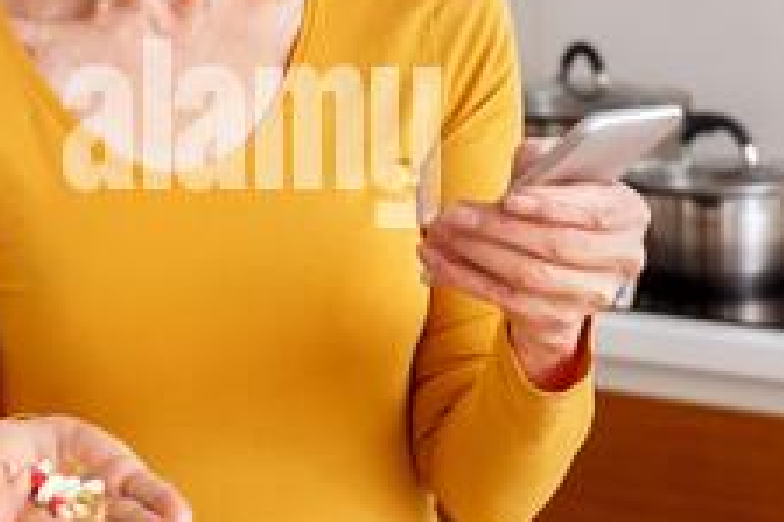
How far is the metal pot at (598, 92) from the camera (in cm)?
215.0
